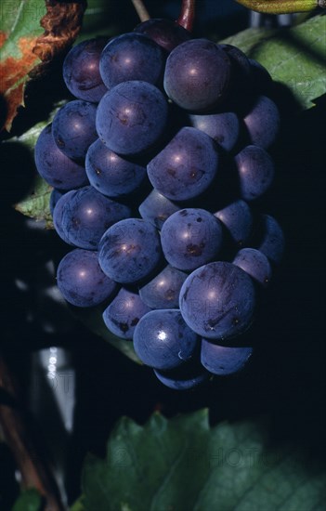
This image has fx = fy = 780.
Lengthwise, the bunch of grapes at <166, 195> comes in at around 3.7 inches.
For the bunch of grapes at <166, 195>, the width is 2.2 inches.
From the lens, the dark purple grape at <217, 300> is about 7.5 inches away.
